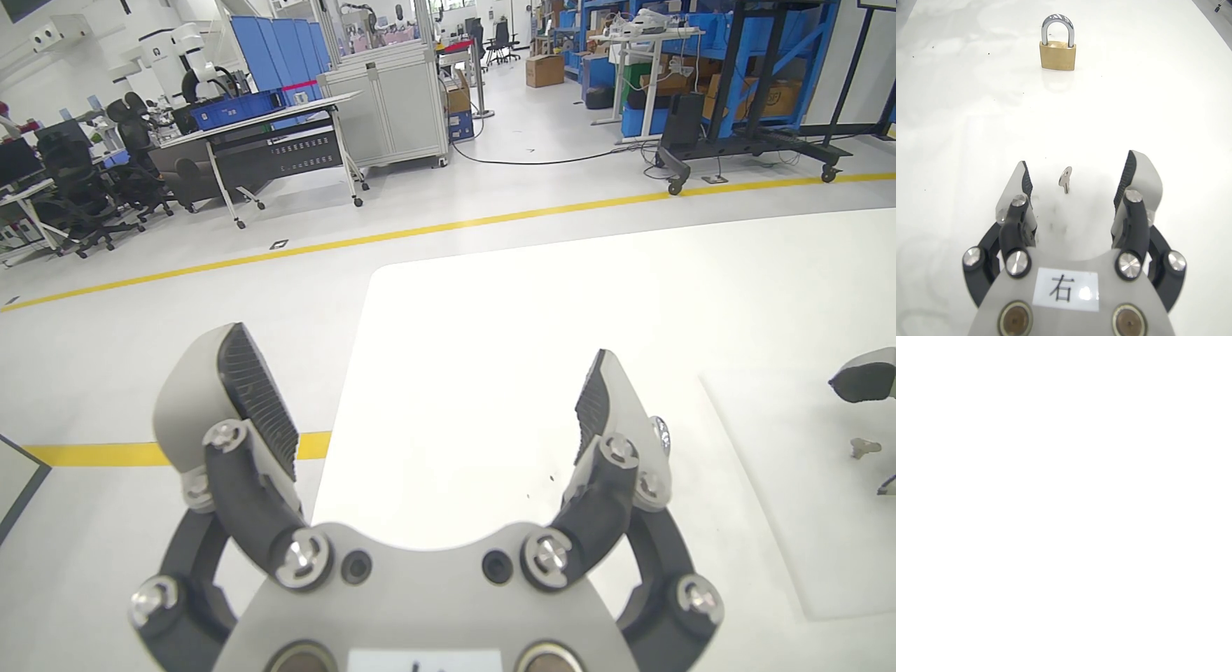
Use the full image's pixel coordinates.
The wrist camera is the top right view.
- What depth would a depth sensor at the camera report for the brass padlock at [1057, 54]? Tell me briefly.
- 182 millimetres from the camera.
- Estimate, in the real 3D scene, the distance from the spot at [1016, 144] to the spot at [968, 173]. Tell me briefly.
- The distance is about 58 millimetres.
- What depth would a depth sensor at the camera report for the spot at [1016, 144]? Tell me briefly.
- Roughly 170 millimetres.
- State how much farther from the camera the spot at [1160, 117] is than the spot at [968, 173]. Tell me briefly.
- The spot at [1160, 117] sits 26 millimetres further back.
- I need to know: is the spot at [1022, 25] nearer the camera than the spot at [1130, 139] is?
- no
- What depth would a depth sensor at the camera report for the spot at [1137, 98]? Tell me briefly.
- 193 millimetres from the camera.
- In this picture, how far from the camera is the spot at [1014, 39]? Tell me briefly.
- Looks like 217 millimetres.
